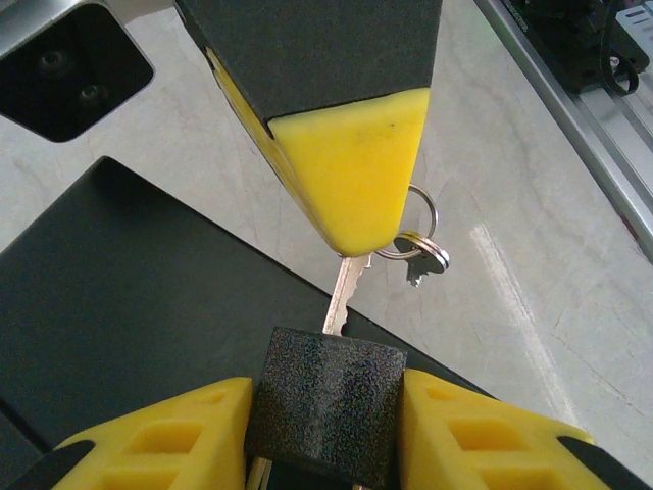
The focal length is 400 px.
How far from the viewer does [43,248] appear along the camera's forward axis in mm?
122

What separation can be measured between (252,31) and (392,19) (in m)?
0.03

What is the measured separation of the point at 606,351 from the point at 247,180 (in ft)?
0.94

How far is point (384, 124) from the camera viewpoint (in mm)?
84

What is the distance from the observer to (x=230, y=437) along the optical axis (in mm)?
71

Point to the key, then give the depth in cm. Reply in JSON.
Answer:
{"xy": [347, 294], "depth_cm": 9.9}

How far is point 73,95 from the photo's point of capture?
12.2cm

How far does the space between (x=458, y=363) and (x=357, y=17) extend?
0.23m

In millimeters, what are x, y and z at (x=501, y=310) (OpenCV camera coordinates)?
(123, 44, 272)

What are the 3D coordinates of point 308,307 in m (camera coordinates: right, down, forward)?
(-0.003, 0.017, 0.108)

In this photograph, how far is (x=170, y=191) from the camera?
0.34m

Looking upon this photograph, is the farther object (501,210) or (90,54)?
(501,210)

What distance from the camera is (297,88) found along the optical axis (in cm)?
8.1

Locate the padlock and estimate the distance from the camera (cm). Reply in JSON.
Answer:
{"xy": [321, 392], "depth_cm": 8.4}

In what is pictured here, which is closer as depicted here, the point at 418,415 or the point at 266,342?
the point at 418,415

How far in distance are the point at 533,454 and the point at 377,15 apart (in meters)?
0.08

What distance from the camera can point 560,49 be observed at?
0.34m

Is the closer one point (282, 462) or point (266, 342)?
point (282, 462)

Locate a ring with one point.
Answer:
(434, 216)

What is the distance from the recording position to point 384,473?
0.08 m
